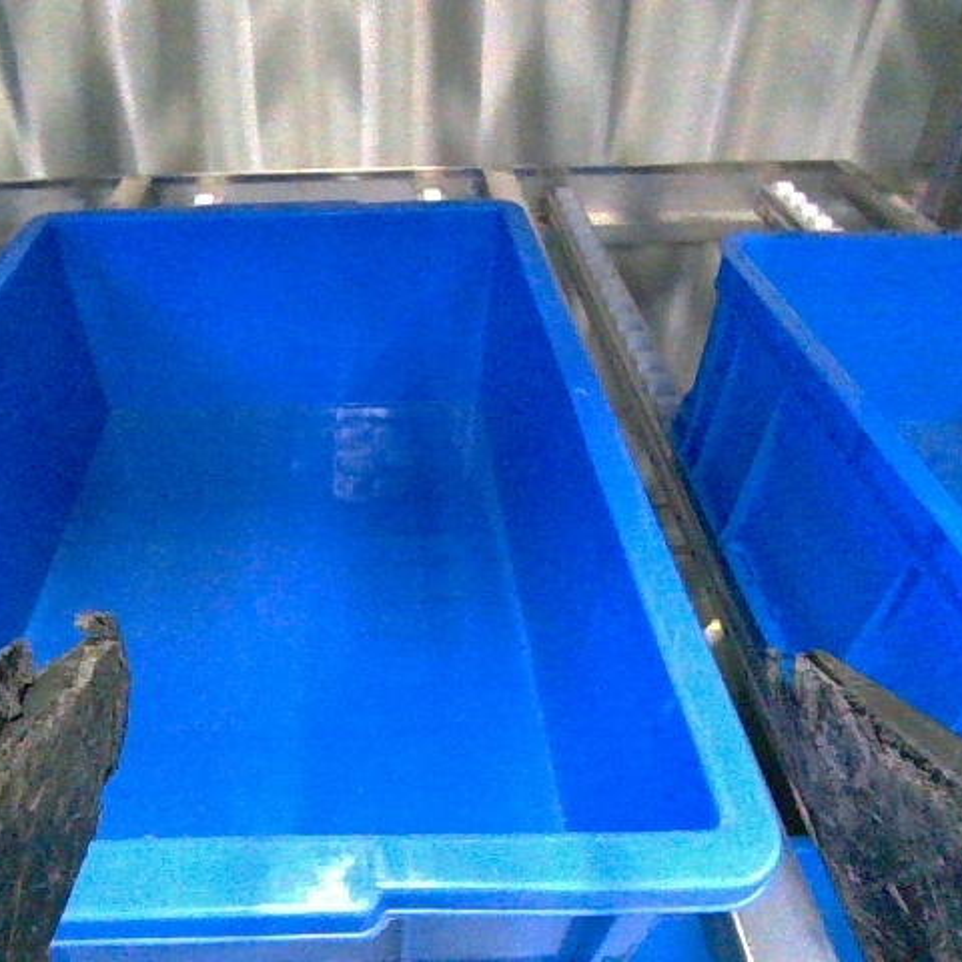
so is the blue box @ (850, 431) left of the tool tip or what
(Y/N)

N.

Forward gap along the approach axis between gripper tips and the blue box @ (850, 431)?

0.292 metres.

